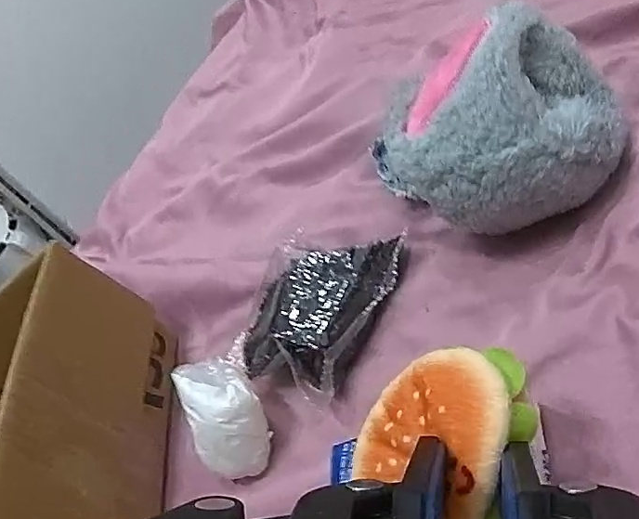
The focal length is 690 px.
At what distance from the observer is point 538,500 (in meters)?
0.097

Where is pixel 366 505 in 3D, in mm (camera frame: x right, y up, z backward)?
(6, -36, -98)

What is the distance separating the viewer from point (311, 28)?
49.5 cm

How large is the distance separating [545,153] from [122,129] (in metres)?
1.355

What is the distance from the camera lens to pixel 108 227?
1.740ft

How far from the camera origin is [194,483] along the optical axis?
0.993ft

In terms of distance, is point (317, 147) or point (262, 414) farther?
point (317, 147)

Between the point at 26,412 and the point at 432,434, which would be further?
the point at 26,412

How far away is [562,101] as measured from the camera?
228 mm

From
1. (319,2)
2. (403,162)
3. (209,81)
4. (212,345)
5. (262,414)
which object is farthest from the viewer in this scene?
(209,81)

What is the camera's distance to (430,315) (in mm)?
265

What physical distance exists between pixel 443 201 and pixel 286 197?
0.159 meters

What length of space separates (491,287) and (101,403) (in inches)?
7.40

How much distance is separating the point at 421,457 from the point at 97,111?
1.424 metres

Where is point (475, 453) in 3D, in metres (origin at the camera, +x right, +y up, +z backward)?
(0.030, -0.039, -0.132)

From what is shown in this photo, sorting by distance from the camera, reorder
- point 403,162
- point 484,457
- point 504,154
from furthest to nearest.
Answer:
1. point 403,162
2. point 504,154
3. point 484,457

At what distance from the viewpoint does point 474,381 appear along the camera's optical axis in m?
0.144

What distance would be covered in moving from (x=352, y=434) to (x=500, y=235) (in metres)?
0.096

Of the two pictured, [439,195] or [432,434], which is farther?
[439,195]

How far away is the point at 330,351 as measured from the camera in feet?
0.874

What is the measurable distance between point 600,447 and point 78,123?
139.4cm

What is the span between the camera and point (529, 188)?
0.228 meters

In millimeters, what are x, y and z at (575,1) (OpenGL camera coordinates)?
(128, 138, -328)
